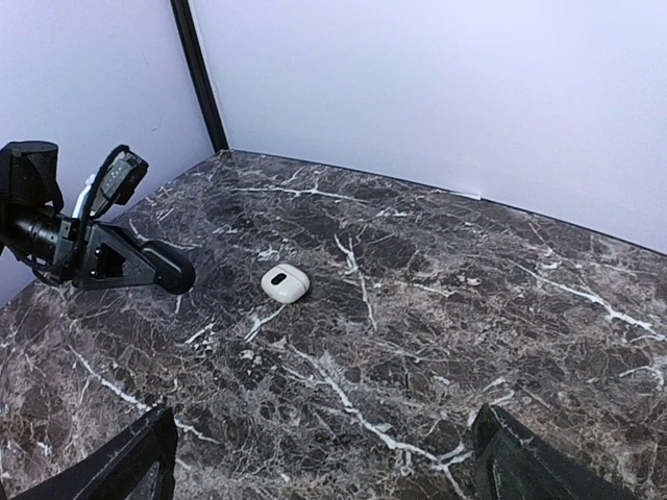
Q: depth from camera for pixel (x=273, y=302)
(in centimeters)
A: 40.2 centimeters
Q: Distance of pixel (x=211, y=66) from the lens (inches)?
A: 28.6 inches
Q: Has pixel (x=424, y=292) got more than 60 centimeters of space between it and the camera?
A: no
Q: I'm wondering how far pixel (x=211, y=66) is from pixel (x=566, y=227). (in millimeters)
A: 782 millimeters
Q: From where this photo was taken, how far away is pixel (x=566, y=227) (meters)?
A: 0.417 meters
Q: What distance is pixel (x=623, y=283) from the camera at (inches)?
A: 12.7 inches
